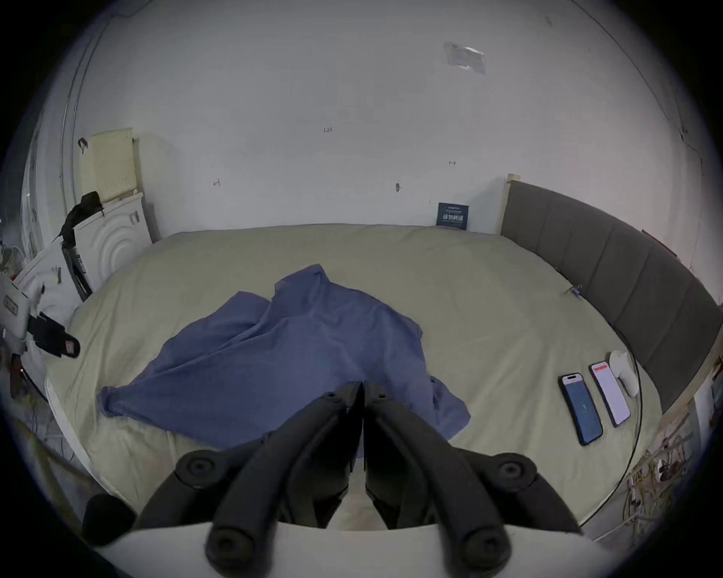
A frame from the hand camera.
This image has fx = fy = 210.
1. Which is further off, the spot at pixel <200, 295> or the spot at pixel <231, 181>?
spot at pixel <231, 181>
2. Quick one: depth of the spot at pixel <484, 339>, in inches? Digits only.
14.3
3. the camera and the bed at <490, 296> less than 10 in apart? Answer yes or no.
No.
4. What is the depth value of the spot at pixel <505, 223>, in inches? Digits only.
35.7
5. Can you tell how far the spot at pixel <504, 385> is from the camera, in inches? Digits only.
11.0
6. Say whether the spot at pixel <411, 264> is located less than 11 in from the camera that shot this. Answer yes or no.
No.
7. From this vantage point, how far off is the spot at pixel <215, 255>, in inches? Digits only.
27.2
